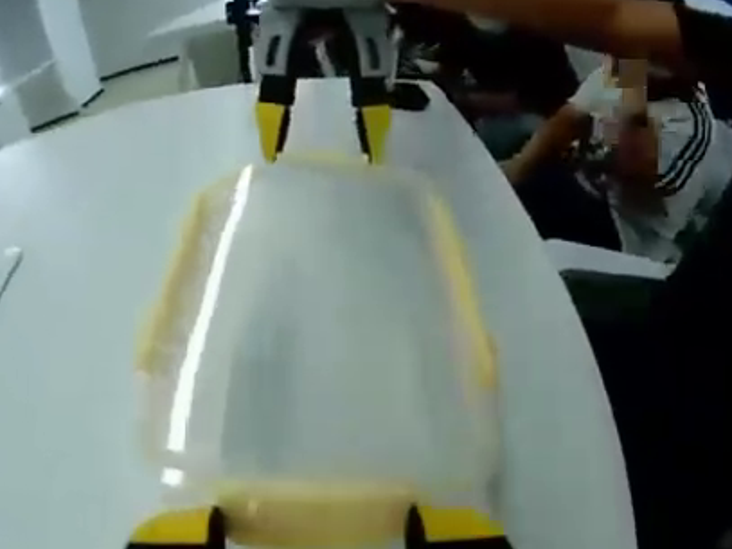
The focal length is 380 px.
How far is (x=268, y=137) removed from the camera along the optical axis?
0.236 meters

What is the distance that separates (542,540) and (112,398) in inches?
11.63

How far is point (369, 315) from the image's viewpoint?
25.5cm

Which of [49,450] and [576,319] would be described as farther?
[576,319]

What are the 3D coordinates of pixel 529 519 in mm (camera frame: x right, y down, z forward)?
(104, 137, 175)

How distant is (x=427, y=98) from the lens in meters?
0.549

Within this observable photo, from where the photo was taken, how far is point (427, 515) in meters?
0.089

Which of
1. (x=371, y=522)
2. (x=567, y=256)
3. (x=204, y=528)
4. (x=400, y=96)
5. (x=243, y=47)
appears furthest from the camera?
(x=243, y=47)

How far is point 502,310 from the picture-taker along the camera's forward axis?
0.281 meters

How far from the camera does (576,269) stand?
0.444 meters

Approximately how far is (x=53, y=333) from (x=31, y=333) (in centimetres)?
3.0

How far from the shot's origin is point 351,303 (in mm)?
261

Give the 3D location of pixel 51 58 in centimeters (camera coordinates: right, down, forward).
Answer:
(-294.9, -238.9, 234.2)

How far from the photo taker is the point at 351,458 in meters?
0.190

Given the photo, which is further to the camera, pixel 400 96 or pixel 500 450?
pixel 400 96

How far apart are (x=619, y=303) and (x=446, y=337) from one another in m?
0.365

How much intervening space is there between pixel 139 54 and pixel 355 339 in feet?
16.876

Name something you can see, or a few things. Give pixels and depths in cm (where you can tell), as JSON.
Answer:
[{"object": "clear storage box", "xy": [312, 351]}, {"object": "yellow latch", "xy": [317, 519], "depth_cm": 10.0}]
